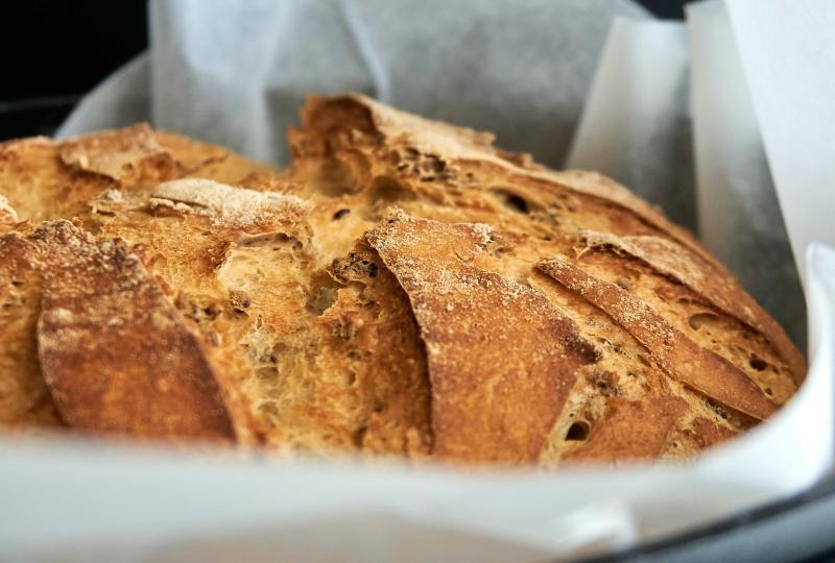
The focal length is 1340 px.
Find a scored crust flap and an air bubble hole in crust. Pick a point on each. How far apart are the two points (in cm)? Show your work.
Scored crust flap: at (482, 343), depth: about 31.3 cm
Air bubble hole in crust: at (513, 200), depth: about 38.4 cm
Gap across the image: about 4.0 cm
Depth gap = 38.4 - 31.3 = 7.1 cm
Total distance = sqrt(gap across the image^2 + depth gap^2) = sqrt(4.0^2 + 7.1^2) = 8.1 cm
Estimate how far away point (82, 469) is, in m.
0.253
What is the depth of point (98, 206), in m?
0.348
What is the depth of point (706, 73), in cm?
43.3
